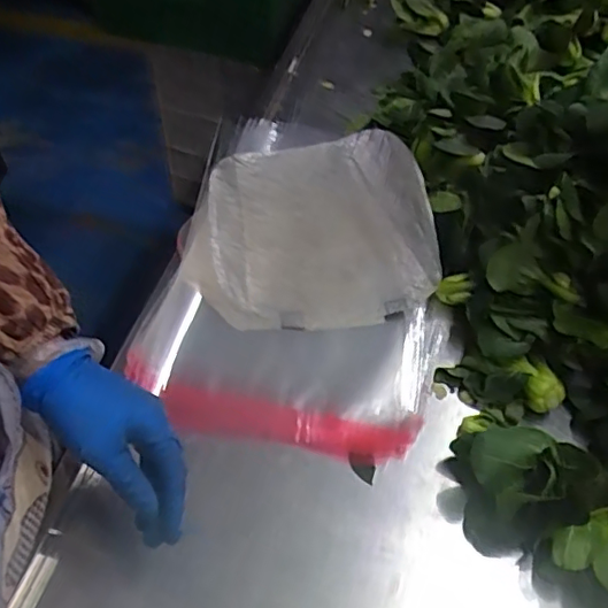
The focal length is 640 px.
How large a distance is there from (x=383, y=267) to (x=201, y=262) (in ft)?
0.608

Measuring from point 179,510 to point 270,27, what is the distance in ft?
3.174

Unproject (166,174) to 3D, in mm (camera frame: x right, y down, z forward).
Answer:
(-382, -360, 1765)

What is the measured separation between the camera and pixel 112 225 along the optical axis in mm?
1834

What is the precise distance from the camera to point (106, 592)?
0.485 m

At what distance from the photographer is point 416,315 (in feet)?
2.101

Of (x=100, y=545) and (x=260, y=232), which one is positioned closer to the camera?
(x=100, y=545)

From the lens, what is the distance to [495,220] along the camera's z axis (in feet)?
2.155

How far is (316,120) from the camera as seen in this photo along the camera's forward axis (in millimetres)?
786

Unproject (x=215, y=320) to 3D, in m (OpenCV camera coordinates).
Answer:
(-0.088, 0.016, 0.637)

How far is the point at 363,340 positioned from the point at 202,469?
7.64 inches

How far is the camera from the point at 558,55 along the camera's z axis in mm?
869

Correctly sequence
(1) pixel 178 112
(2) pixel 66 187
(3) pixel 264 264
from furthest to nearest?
(2) pixel 66 187, (1) pixel 178 112, (3) pixel 264 264

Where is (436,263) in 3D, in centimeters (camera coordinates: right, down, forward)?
(13.0, -4.0, 63.3)

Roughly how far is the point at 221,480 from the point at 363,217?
0.327 m

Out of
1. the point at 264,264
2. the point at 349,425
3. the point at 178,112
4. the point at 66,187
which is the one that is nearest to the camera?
the point at 349,425

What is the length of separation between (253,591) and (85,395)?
204 millimetres

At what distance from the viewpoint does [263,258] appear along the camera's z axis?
0.661 m

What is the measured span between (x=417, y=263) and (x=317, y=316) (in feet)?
0.378

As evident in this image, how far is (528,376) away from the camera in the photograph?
565 mm

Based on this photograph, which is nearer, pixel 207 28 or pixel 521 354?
pixel 521 354

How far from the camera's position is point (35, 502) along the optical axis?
1.385 feet

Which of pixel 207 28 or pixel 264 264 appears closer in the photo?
pixel 264 264
